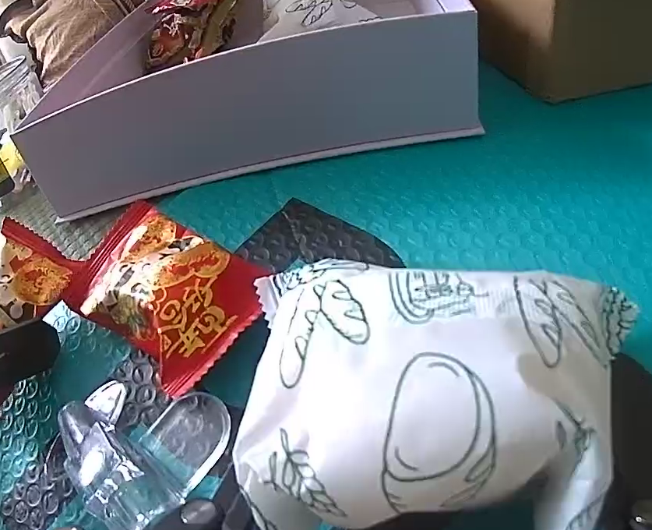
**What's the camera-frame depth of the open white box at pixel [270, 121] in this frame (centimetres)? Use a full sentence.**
The depth of the open white box at pixel [270, 121] is 19.8 centimetres.

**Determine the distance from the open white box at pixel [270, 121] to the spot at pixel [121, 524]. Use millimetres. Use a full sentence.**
Going straight from the open white box at pixel [270, 121] to the spot at pixel [121, 524] covers 160 millimetres.

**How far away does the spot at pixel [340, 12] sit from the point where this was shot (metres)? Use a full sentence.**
The spot at pixel [340, 12] sits 0.282 metres from the camera.

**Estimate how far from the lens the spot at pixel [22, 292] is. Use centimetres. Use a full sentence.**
The spot at pixel [22, 292] is at a depth of 15.6 centimetres.

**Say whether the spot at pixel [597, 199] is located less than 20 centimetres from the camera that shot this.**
yes

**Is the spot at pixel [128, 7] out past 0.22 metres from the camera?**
yes

